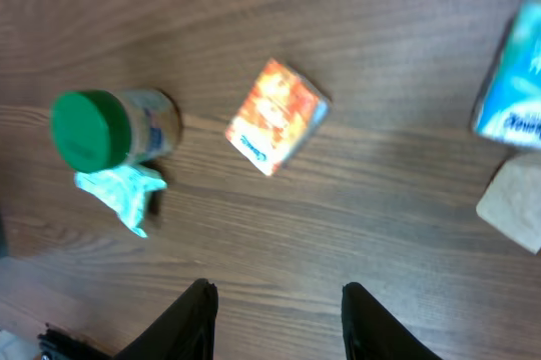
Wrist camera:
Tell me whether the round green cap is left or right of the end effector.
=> Left.
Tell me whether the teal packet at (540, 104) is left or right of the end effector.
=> Right.
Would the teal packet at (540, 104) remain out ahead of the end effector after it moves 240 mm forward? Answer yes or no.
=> No.
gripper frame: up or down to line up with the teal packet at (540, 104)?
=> Up.
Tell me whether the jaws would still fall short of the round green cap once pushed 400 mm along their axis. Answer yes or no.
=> No.
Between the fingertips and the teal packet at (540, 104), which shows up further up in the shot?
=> The teal packet at (540, 104).
